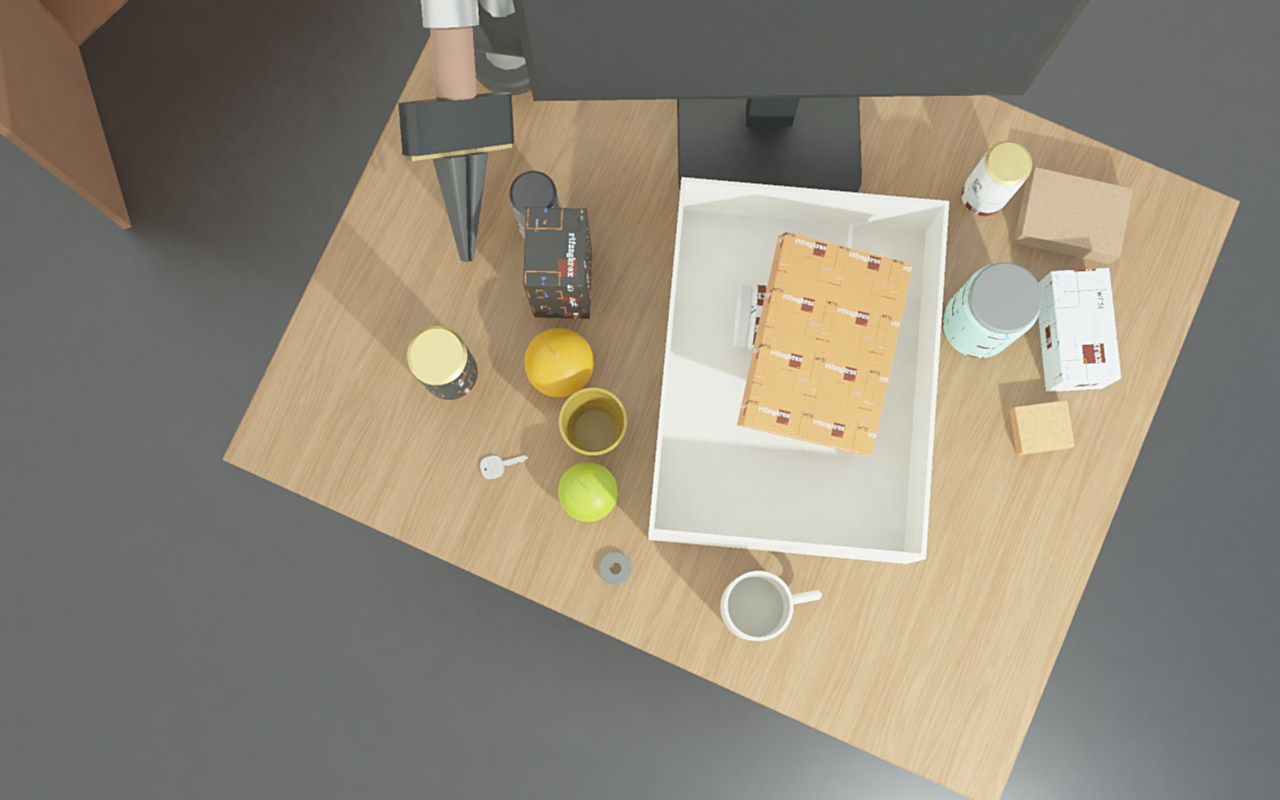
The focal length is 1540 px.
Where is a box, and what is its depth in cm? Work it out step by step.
Position in the image: (1073, 215)
Endpoints: (1021, 204), (1125, 227)
Apparent size = √((1125 - 1021)² + (227 - 204)²) = 107 px
Actual size ≈ 12.3 cm
Distance = focal length × actual size / apparent size = 1540 × 12.3 / 107 = 177.0 cm
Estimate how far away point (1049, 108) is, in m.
2.773
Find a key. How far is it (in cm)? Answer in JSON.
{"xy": [497, 466], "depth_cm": 180.0}
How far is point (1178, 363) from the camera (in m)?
2.703
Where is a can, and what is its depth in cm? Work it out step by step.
Position in the image: (442, 362)
Endpoints: (418, 379), (466, 347)
Apparent size = √((466 - 418)² + (379 - 347)²) = 58 px
Actual size ≈ 6.4 cm
Distance = focal length × actual size / apparent size = 1540 × 6.4 / 58 = 169.9 cm
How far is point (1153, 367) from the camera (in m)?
1.819
